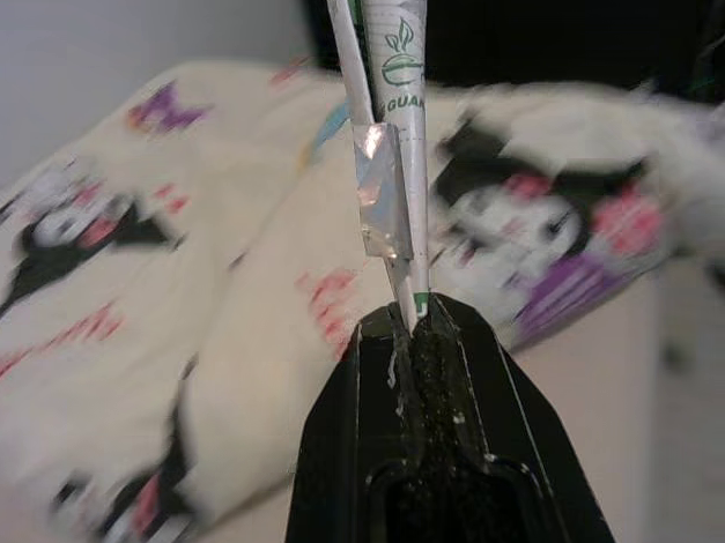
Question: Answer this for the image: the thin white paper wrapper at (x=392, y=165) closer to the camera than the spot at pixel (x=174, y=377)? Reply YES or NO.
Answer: YES

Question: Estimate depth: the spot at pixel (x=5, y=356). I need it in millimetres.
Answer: 498 mm

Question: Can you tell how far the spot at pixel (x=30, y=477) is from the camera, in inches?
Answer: 17.6 in

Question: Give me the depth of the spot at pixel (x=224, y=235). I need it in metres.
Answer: 0.588 m

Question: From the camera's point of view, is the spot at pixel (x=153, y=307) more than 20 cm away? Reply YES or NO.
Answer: YES

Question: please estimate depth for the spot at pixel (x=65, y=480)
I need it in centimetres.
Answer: 42.8 cm

